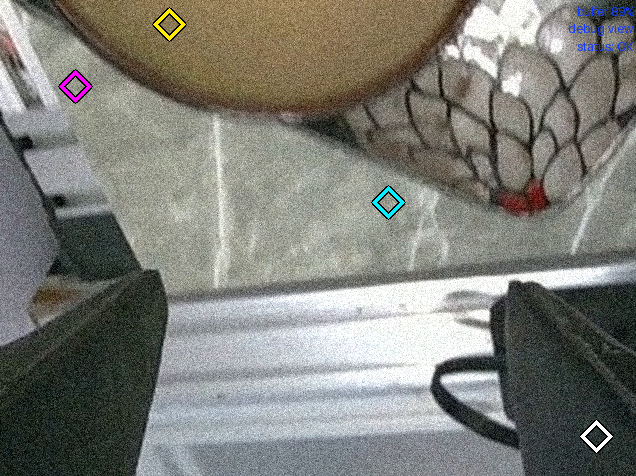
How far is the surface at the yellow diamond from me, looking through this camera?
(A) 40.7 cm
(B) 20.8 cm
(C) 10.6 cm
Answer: (B) 20.8 cm
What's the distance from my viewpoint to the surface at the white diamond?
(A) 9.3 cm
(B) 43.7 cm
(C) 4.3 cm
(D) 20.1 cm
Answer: (A) 9.3 cm
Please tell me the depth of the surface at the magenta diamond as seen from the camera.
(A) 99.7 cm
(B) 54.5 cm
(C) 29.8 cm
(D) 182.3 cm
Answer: (C) 29.8 cm
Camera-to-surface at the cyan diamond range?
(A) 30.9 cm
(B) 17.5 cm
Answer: (A) 30.9 cm
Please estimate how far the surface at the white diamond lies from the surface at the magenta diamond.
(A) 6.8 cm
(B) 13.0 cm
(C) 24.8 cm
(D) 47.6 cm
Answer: (C) 24.8 cm
